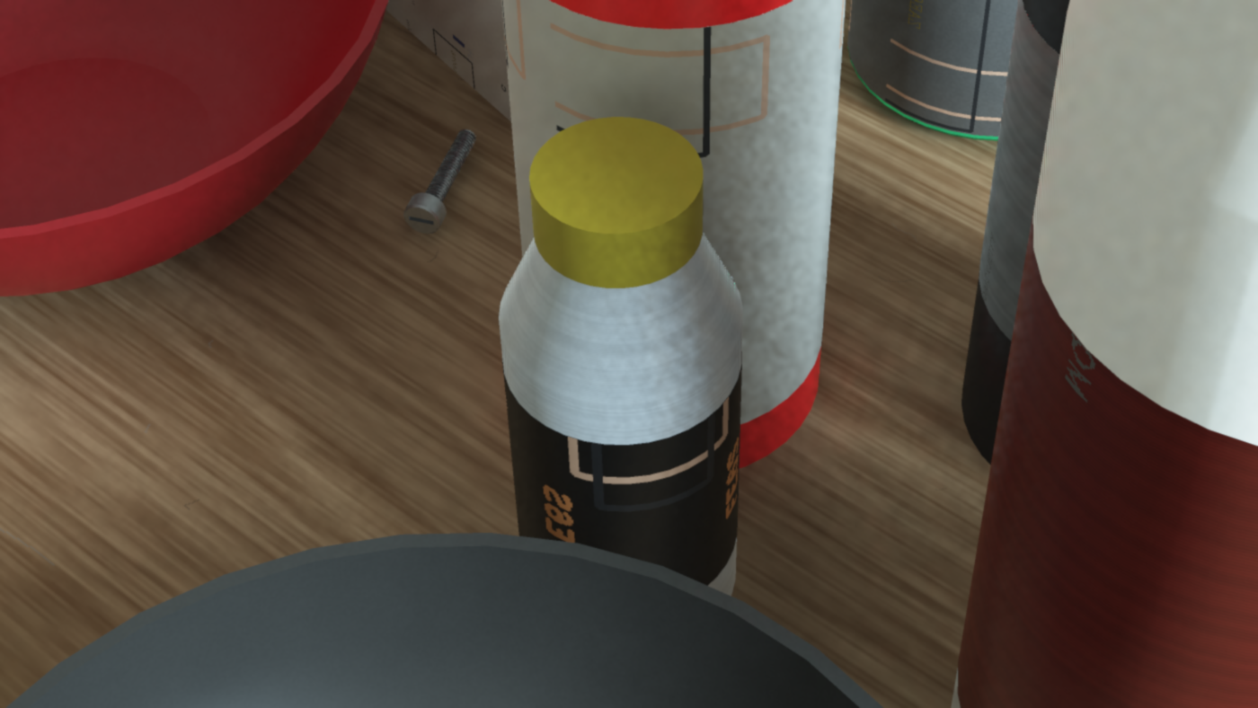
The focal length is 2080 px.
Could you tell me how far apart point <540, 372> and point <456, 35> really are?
19.3 centimeters.

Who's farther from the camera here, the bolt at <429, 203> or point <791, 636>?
The bolt at <429, 203>.

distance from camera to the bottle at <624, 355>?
36.3 centimeters.

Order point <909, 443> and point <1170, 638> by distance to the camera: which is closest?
Point <1170, 638>.

